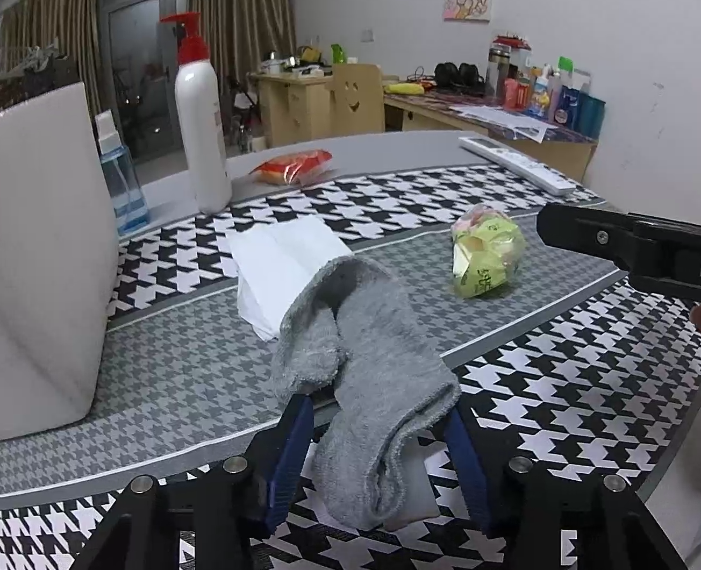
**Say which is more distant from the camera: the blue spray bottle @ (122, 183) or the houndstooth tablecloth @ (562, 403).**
blue spray bottle

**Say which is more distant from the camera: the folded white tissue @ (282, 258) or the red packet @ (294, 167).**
red packet

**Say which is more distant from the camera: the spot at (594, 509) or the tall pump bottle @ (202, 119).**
tall pump bottle @ (202, 119)

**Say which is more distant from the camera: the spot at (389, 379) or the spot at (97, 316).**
spot at (97, 316)

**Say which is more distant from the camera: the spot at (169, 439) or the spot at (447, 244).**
spot at (447, 244)

